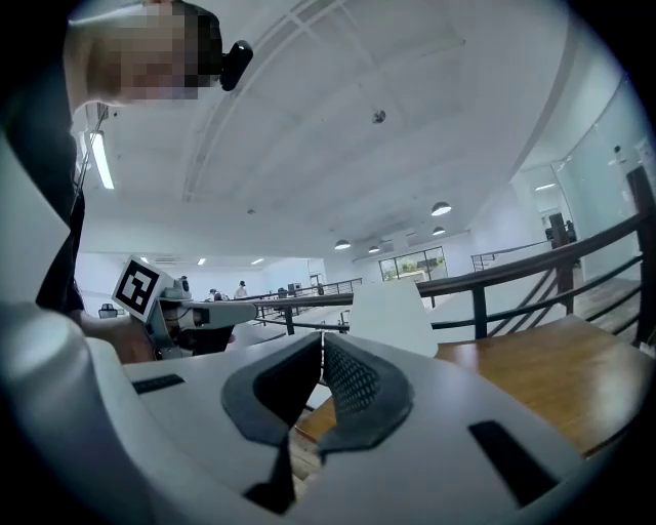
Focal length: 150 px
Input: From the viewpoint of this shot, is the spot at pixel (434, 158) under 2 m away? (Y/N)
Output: N.
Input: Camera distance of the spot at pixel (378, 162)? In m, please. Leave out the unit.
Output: 3.23
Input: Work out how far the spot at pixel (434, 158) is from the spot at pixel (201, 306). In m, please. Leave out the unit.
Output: 4.79
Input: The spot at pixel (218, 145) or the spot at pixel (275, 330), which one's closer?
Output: spot at pixel (275, 330)
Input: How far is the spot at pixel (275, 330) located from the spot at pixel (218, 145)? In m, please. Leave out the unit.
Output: 3.05
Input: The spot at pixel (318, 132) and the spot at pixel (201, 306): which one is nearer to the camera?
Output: spot at pixel (201, 306)
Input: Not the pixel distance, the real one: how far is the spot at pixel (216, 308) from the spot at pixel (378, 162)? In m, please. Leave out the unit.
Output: 4.11
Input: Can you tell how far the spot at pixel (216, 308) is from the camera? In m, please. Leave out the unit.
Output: 0.17
